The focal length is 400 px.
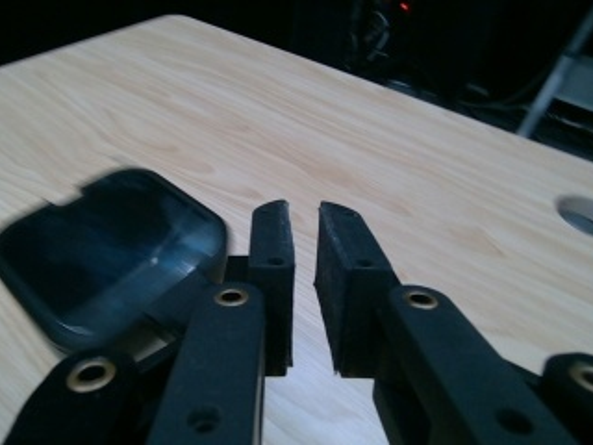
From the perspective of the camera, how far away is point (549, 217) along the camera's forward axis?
32.2 cm

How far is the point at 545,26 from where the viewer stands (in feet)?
4.93

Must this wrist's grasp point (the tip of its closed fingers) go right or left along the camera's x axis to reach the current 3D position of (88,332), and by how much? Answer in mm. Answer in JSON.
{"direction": "left", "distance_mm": 70}

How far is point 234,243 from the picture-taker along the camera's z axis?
271mm

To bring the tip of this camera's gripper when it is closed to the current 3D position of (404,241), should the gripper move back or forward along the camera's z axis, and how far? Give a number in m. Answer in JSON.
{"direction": "forward", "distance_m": 0.175}

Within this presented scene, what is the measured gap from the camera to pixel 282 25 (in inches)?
53.65

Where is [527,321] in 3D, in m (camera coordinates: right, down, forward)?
(0.139, 0.060, 0.252)

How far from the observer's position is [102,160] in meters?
0.32

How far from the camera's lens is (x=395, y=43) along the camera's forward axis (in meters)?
1.73

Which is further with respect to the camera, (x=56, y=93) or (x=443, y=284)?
(x=56, y=93)

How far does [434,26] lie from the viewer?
1550 millimetres

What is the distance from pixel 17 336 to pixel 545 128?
1989 millimetres

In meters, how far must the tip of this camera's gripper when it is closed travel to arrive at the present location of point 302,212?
0.19

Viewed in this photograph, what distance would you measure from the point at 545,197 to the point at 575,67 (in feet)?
4.27

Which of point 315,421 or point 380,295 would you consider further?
point 315,421

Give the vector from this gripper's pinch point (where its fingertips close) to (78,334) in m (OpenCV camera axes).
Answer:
(-0.073, 0.030, 0.015)

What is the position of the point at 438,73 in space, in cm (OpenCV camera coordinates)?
(54.0, -57.2, 157.5)

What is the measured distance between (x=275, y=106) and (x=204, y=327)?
1.198 ft

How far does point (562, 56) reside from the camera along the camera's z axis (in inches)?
52.59

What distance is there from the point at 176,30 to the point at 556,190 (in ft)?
1.54

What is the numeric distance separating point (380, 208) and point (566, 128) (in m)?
1.81

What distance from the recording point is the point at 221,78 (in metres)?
0.44

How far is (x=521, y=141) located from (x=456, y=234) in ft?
0.54

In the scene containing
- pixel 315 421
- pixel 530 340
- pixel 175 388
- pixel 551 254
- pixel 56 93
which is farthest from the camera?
pixel 56 93

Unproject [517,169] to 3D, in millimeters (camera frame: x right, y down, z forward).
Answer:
(194, -46, 365)

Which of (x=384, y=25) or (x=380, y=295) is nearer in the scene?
(x=380, y=295)

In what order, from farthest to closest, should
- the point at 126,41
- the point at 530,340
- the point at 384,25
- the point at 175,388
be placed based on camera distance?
1. the point at 384,25
2. the point at 126,41
3. the point at 530,340
4. the point at 175,388
